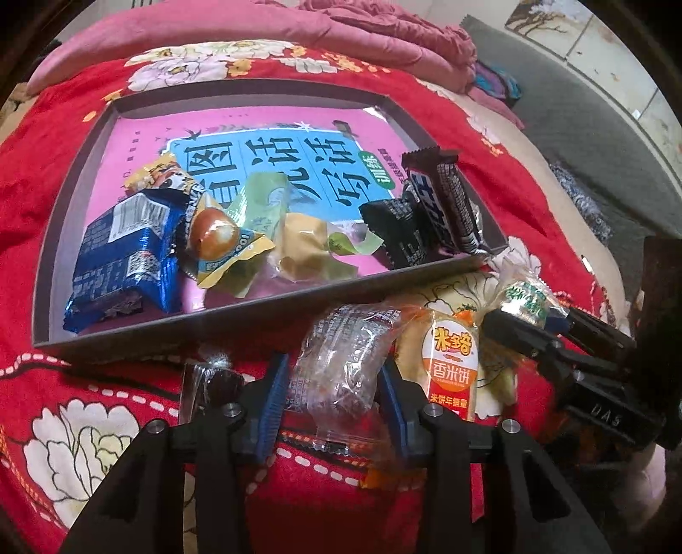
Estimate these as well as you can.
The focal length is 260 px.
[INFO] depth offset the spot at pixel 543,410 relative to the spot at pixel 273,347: 0.028 m
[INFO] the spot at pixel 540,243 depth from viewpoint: 0.257 m
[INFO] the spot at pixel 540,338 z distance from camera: 0.111 m
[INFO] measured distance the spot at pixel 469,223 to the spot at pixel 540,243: 0.217 m
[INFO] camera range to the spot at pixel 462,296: 0.167 m
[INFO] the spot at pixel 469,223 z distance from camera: 0.139 m
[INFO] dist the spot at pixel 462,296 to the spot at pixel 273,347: 0.128 m
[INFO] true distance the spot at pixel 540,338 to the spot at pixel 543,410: 0.098 m
